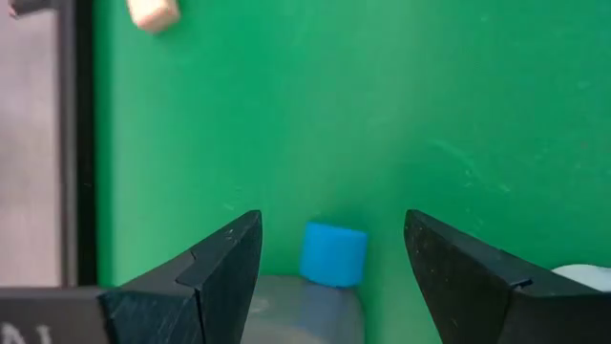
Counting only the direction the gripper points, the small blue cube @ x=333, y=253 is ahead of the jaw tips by 5.1 centimeters.
